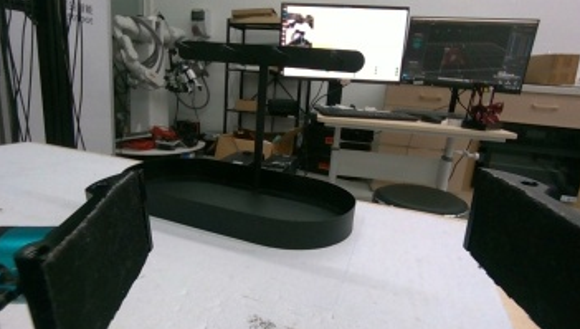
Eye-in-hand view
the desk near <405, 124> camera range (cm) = 147
